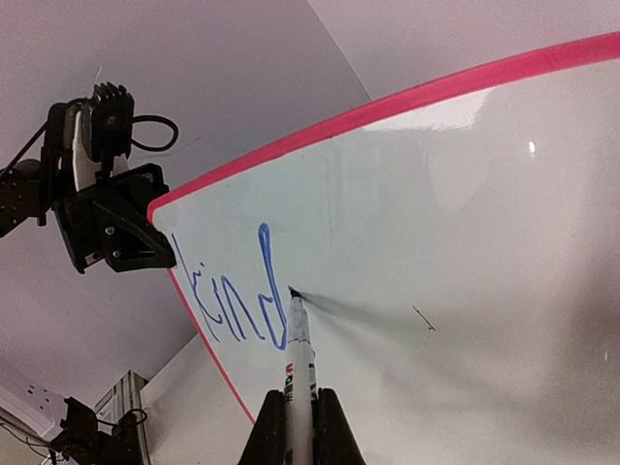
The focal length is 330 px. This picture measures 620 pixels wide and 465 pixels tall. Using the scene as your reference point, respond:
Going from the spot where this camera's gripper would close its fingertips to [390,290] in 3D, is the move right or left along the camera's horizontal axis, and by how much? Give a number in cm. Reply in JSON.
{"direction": "right", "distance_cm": 2.7}

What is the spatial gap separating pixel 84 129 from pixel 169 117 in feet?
1.108

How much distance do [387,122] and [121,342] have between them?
0.657 metres

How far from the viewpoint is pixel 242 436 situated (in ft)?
1.241

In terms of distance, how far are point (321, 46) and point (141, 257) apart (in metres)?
0.549

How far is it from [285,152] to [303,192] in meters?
0.015

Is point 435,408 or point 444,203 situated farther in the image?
point 435,408

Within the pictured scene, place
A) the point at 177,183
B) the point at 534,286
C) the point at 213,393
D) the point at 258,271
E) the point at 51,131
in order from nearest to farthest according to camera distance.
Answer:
the point at 534,286
the point at 258,271
the point at 51,131
the point at 213,393
the point at 177,183

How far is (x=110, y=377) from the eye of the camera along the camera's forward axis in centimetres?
57.2

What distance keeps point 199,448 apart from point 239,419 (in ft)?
0.279

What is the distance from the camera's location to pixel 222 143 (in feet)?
1.832

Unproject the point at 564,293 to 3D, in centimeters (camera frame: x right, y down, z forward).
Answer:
(7.1, 1.6, 7.0)

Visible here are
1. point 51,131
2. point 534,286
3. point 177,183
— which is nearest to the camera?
point 534,286

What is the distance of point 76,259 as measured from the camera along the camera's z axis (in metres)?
0.227

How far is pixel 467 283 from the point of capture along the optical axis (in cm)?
8.9

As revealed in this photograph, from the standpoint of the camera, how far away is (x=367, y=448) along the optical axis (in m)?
0.161

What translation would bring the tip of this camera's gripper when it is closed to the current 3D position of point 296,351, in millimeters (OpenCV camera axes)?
(-4, -12, 13)

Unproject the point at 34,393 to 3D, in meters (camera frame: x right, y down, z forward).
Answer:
(-0.379, 0.226, 0.327)

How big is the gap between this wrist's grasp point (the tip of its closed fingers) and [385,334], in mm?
39

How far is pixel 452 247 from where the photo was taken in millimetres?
88

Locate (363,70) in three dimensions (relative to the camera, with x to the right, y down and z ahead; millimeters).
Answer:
(121, -323, 600)

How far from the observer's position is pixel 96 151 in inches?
8.08

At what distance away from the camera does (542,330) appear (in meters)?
0.078

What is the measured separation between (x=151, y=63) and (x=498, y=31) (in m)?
0.514

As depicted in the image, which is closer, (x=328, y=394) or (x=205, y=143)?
(x=328, y=394)

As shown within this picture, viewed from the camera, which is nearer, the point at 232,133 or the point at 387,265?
the point at 387,265

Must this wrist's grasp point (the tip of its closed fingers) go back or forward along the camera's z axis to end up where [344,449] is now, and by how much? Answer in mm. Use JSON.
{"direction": "back", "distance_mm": 32}
